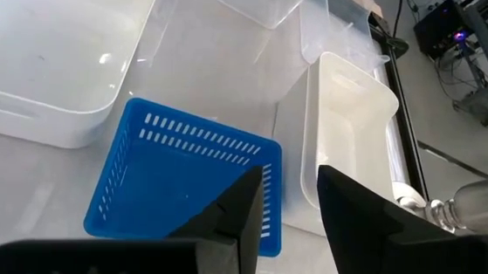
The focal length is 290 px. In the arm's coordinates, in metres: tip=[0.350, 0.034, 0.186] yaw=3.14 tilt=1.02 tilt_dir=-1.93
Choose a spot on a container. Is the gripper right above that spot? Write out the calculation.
Container: at (69, 20)
Going straight down, the gripper lands at: (177, 254)
Error right in the picture ≈ -0.152 m
Error up in the picture ≈ 0.214 m
Picture right, in the arm's axes = (cos(yaw), sin(yaw)) = (cos(3.14), sin(3.14)) = (-1.000, 0.002)
Picture up, in the arm's axes = (-sin(yaw), cos(yaw)) = (-0.002, -1.000)
Move = error right × picture right + error up × picture up = -0.152 × (-1.000, 0.002) + 0.214 × (-0.002, -1.000) = (0.152, -0.214) m
New position = tip + move = (0.350, 0.034) + (0.152, -0.214) = (0.502, -0.180) m
Length of the move = √(0.152² + (-0.214)²) = 0.262 m
Lined up (within 0.02 m)? 0.262 ≥ 0.02, so no
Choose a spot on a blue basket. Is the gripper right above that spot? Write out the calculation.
Blue basket: at (180, 155)
Going straight down, the gripper lands at: (177, 254)
Error right in the picture ≈ -0.013 m
Error up in the picture ≈ 0.094 m
Picture right, in the arm's axes = (cos(yaw), sin(yaw)) = (cos(3.14), sin(3.14)) = (-1.000, 0.002)
Picture up, in the arm's axes = (-sin(yaw), cos(yaw)) = (-0.002, -1.000)
Move = error right × picture right + error up × picture up = -0.013 × (-1.000, 0.002) + 0.094 × (-0.002, -1.000) = (0.013, -0.094) m
New position = tip + move = (0.350, 0.034) + (0.013, -0.094) = (0.363, -0.060) m
Length of the move = √(0.013² + (-0.094)²) = 0.095 m
Lined up (within 0.02 m)? 0.095 ≥ 0.02, so no
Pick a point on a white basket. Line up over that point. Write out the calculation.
White basket: at (337, 107)
Going straight down, the gripper lands at: (177, 254)
Error right in the picture ≈ 0.195 m
Error up in the picture ≈ 0.216 m
Picture right, in the arm's axes = (cos(yaw), sin(yaw)) = (cos(3.14), sin(3.14)) = (-1.000, 0.002)
Picture up, in the arm's axes = (-sin(yaw), cos(yaw)) = (-0.002, -1.000)
Move = error right × picture right + error up × picture up = 0.195 × (-1.000, 0.002) + 0.216 × (-0.002, -1.000) = (-0.195, -0.216) m
New position = tip + move = (0.350, 0.034) + (-0.195, -0.216) = (0.155, -0.182) m
Length of the move = √((-0.195)² + (-0.216)²) = 0.291 m
Lined up before moving (within 0.02 m)? 0.291 ≥ 0.02, so no
